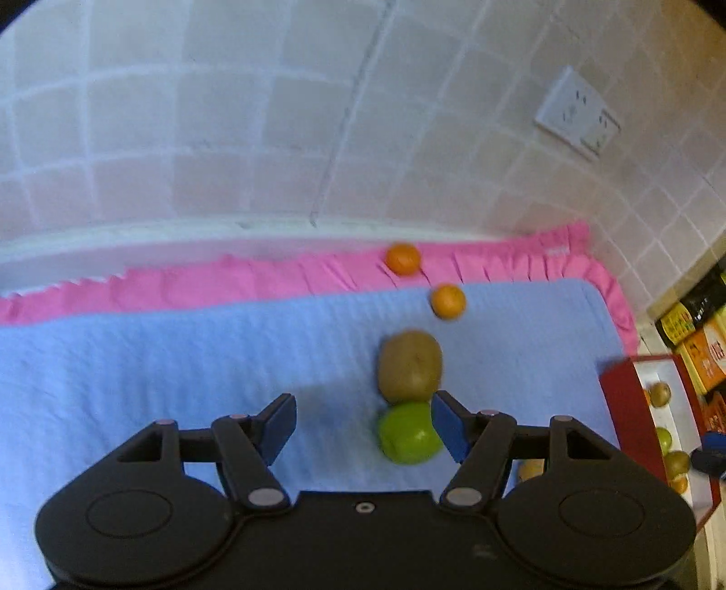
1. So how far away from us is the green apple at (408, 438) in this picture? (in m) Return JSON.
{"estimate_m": 0.227}
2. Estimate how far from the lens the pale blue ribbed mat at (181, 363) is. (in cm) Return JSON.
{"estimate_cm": 23.1}
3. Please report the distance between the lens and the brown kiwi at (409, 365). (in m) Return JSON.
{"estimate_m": 0.261}
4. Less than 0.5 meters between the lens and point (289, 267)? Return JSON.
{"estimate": true}
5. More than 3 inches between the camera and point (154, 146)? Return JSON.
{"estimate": true}
